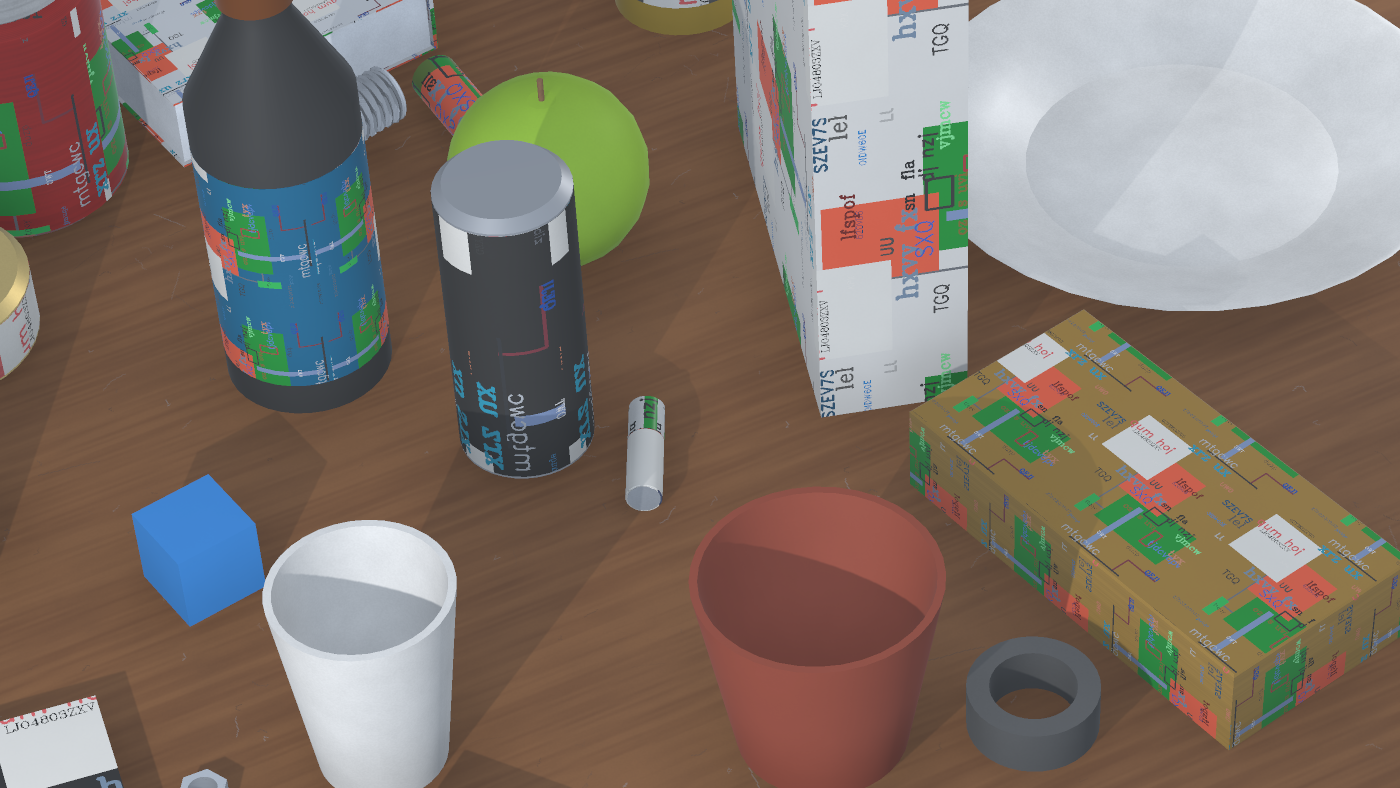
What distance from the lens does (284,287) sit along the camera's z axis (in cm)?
155.1

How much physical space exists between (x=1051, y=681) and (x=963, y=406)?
11.8 centimetres

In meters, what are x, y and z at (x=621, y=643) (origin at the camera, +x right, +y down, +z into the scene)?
(-0.029, 0.093, 1.500)

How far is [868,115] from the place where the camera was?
1480mm

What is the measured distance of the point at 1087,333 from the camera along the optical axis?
155.2 cm

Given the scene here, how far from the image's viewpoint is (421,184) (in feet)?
5.562

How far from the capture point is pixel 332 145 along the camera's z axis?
4.973 feet

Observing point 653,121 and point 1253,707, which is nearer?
point 1253,707

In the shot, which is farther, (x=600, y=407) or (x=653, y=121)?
(x=653, y=121)

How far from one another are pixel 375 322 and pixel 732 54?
0.244 metres

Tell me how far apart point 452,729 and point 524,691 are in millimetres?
31

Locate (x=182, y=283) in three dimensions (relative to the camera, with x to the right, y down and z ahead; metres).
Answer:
(-0.213, -0.045, 1.657)

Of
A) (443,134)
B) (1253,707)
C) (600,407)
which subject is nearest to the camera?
(1253,707)

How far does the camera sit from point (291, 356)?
1.576 metres

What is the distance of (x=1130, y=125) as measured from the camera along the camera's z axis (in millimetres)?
1696

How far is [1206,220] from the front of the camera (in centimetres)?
165.1

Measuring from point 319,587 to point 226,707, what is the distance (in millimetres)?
76
